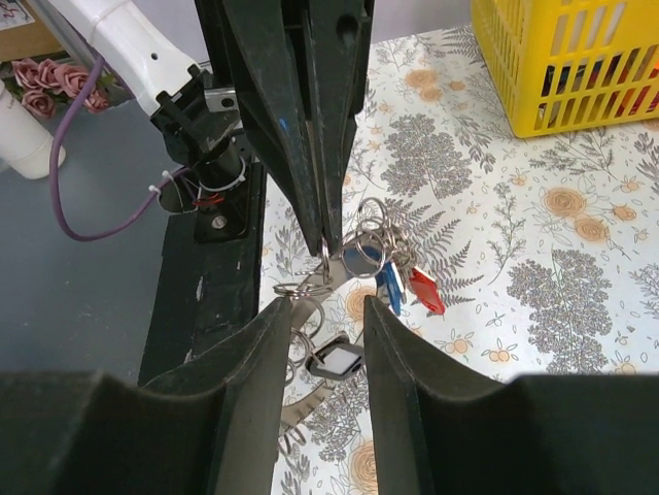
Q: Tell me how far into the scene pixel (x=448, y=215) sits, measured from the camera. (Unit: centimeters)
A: 44.8 centimeters.
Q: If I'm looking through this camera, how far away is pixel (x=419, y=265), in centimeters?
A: 42.0 centimeters.
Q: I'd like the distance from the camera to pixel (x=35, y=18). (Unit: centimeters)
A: 72.5 centimeters.
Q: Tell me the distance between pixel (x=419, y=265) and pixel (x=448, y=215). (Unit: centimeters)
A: 7.2 centimeters.
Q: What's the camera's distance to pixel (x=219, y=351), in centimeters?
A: 9.2 centimeters.
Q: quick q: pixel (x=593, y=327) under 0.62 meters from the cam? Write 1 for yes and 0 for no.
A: 1
